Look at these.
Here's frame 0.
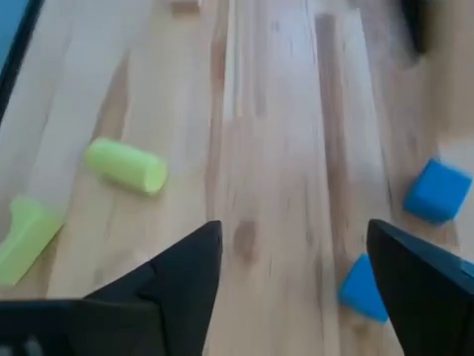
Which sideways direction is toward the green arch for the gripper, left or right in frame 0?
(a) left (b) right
a
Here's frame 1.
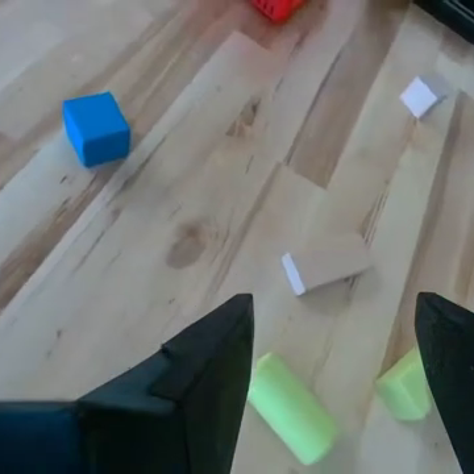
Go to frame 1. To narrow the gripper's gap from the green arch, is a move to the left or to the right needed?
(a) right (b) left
a
